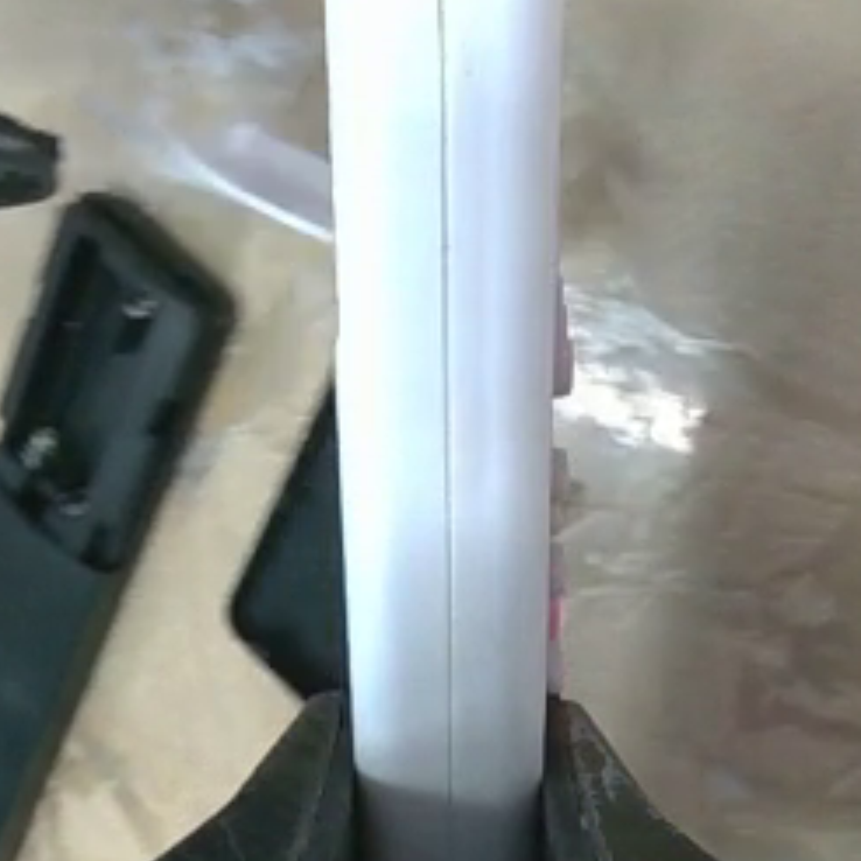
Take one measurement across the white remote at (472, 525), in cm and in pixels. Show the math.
Real size ≈ 1.6 cm
Edge pixels: (344, 525), (547, 525)
Size in the image = 547 - 344 = 203 px
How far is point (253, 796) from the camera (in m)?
0.111
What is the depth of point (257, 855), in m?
0.098
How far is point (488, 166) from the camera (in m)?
0.092
